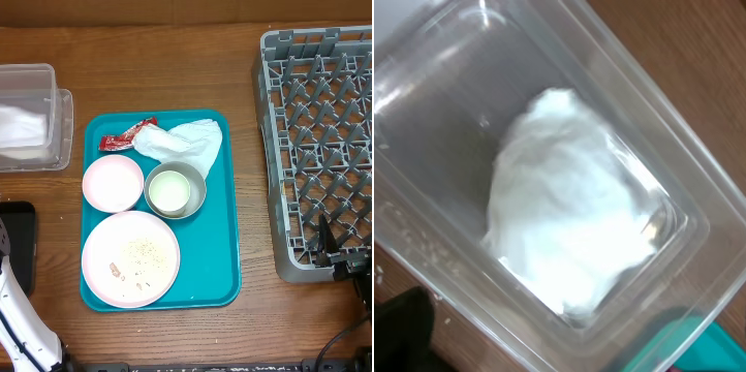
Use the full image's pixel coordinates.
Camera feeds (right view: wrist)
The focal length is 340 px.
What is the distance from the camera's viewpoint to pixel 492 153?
0.305 m

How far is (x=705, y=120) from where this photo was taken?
13.02 inches

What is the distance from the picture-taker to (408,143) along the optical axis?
299mm

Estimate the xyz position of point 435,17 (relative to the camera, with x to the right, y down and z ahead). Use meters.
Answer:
(-0.102, -0.140, 0.287)

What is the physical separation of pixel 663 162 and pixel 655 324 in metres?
0.161

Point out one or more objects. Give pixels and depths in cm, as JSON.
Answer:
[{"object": "tub", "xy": [727, 211], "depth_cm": 24.7}]

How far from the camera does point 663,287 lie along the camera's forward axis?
0.330 meters

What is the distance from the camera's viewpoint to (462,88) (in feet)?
0.985

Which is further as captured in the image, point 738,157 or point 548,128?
point 738,157

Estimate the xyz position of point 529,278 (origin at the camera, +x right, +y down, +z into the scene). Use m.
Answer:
(-0.027, 0.083, 0.304)

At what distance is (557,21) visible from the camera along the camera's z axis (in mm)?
286

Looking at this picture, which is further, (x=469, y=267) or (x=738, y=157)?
(x=738, y=157)

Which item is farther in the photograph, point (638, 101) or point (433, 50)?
point (433, 50)

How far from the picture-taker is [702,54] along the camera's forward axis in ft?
1.070

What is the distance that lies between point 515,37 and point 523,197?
0.141 m

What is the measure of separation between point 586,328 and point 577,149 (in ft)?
0.565

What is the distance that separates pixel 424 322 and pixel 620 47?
0.187 metres

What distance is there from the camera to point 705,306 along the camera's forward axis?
0.777 ft
